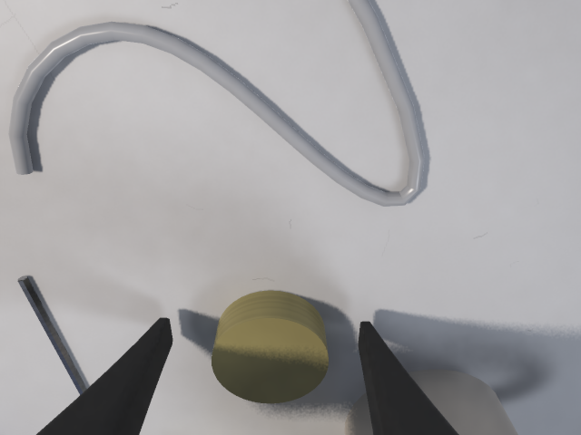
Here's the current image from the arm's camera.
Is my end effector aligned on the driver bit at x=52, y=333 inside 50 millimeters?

no

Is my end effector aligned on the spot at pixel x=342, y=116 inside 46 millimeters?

no

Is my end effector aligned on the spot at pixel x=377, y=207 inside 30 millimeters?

no

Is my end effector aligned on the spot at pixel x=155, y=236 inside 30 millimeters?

no

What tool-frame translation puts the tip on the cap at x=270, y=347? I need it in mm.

right: 2, then down: 0, then back: 7

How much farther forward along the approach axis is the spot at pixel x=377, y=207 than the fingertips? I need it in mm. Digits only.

8

